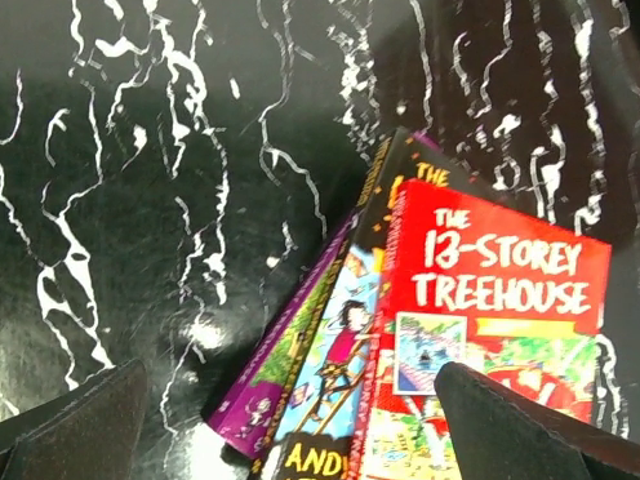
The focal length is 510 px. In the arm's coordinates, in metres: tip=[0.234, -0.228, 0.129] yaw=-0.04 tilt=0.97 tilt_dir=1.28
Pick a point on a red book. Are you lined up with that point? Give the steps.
Red book: pixel (496, 289)
Spot straight below the gripper: (218, 362)
Offset right in the image ≈ 0.127 m
Offset up in the image ≈ 0.038 m
Image right, in the arm's axes = (cos(yaw), sin(yaw)) = (cos(-0.04), sin(-0.04)) = (0.999, -0.040)
Image up, in the arm's axes = (-sin(yaw), cos(yaw)) = (0.040, 0.999)
Move = offset right × image right + offset up × image up = 0.127 × (0.999, -0.040) + 0.038 × (0.040, 0.999) = (0.128, 0.033) m
Target = tip + move = (0.234, -0.228) + (0.128, 0.033) = (0.362, -0.195) m
Distance to move = √(0.128² + 0.033²) = 0.132 m
Lined up (within 0.02 m)? 0.132 ≥ 0.02, so no
